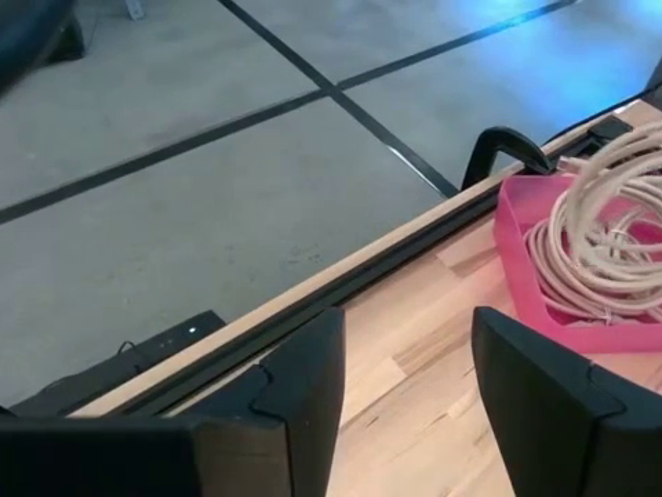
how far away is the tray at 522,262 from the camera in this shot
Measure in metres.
0.415 m.
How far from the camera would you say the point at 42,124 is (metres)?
2.085 m.
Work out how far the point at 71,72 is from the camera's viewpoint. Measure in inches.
92.5 in.
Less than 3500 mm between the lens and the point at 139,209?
Yep.
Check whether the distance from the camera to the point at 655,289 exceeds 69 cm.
Nope.
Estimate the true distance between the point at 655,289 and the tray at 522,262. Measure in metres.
0.129 m.
